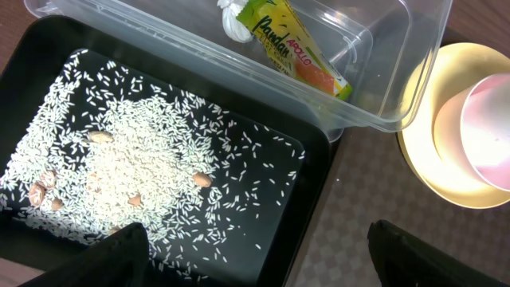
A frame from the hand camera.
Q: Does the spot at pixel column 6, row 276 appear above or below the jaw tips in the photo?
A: below
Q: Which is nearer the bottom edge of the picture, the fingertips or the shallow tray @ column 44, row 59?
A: the fingertips
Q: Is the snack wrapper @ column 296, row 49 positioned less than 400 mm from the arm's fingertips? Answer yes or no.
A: yes
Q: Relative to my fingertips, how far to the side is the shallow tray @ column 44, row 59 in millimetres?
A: left 185 mm
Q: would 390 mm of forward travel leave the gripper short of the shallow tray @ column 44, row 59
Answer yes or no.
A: no
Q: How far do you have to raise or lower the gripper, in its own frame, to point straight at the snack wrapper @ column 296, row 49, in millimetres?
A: up 44 mm
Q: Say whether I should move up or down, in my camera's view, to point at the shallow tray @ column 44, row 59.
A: up
